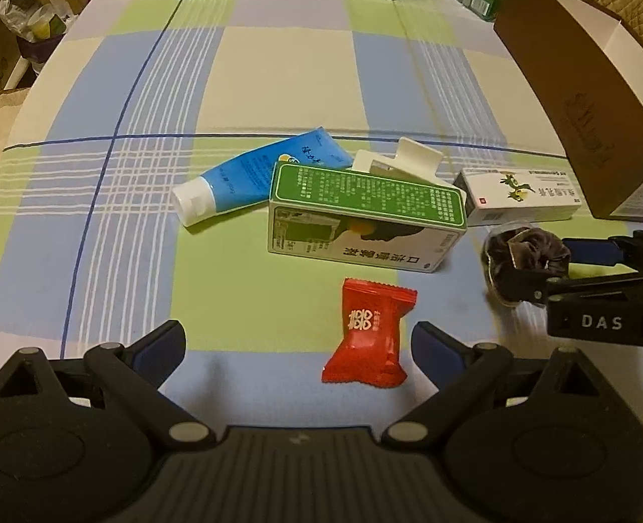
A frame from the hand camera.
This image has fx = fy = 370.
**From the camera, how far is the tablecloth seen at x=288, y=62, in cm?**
33.6cm.

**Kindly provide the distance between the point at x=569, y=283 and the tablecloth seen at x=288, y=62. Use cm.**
31.6cm.

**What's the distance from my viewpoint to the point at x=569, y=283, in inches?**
6.5in.

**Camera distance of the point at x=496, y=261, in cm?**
24.3cm.

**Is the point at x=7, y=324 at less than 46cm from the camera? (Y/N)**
Y.

